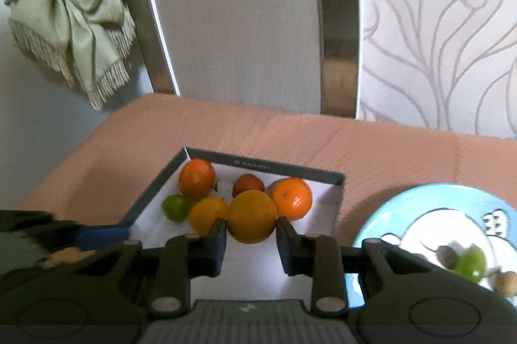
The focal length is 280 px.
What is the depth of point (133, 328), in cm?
4.5
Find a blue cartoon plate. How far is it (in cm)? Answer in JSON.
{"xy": [424, 219], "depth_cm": 21.7}
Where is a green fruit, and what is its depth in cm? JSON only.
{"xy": [176, 207], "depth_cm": 26.5}
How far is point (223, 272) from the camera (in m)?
0.22
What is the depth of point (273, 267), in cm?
22.1
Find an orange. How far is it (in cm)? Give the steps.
Position in the image: (292, 195)
Edge pixels: (283, 179), (301, 217)
Span in the image = sqrt((301 - 283)^2 + (217 - 179)^2) = 42 px
Real span ≈ 3.8 cm
Depth = focal length * real span / span in the image = 280 * 3.8 / 42 = 25.3 cm
